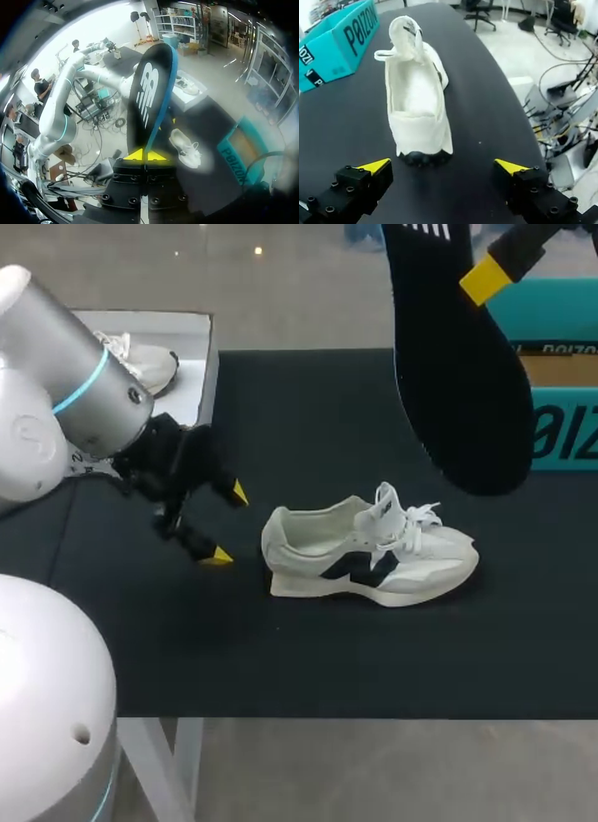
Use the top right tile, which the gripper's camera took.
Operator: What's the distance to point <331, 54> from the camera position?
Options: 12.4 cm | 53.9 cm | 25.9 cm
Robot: 25.9 cm
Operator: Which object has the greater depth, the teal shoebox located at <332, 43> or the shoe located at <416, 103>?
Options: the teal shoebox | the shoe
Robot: the teal shoebox
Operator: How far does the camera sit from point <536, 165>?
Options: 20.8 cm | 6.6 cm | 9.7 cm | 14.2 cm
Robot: 20.8 cm
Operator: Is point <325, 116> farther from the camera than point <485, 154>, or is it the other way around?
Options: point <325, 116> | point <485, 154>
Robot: point <325, 116>
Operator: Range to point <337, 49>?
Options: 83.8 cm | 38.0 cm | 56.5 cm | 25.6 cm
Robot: 25.6 cm
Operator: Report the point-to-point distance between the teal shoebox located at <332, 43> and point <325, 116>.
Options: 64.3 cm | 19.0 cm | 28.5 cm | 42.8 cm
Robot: 19.0 cm
